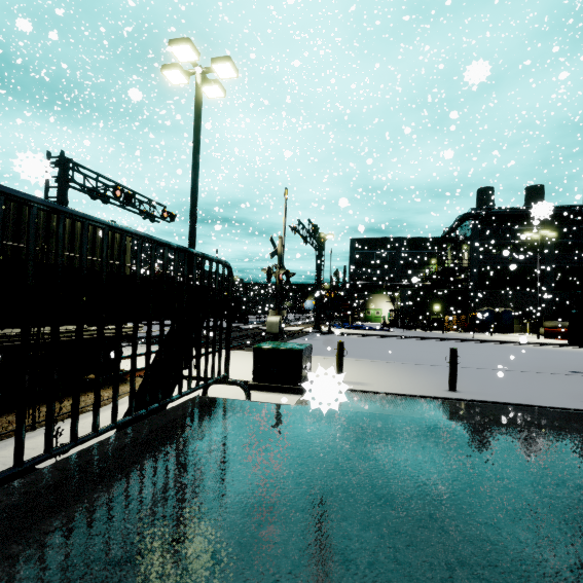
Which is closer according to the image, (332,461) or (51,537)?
(51,537)

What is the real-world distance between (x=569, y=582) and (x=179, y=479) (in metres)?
1.23

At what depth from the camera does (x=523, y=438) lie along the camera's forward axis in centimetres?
172

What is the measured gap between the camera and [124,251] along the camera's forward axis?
1.42 m

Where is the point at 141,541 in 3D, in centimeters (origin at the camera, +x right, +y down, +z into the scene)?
(-42, 71, 93)

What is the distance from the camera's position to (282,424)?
1.88m

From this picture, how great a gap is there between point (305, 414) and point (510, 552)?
1.27 m

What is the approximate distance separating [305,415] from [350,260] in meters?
57.9

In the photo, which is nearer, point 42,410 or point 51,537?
point 51,537

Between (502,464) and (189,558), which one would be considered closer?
(189,558)

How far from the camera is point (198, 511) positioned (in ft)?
3.50

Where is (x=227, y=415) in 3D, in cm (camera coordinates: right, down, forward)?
(-38, 76, 200)

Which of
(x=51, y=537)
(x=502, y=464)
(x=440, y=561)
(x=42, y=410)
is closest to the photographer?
(x=440, y=561)

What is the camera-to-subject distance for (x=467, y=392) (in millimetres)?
8513

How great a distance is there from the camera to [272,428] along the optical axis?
1.81 m

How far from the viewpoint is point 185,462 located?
1404mm

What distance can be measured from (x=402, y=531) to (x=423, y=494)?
0.82 ft

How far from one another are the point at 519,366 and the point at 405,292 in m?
26.5

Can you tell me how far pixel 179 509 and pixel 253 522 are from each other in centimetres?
26

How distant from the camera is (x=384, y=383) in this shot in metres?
9.40

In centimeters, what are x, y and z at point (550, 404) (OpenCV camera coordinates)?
(622, 273, 754)

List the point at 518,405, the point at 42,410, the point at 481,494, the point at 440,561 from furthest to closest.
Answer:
the point at 518,405
the point at 42,410
the point at 481,494
the point at 440,561

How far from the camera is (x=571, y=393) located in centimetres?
871
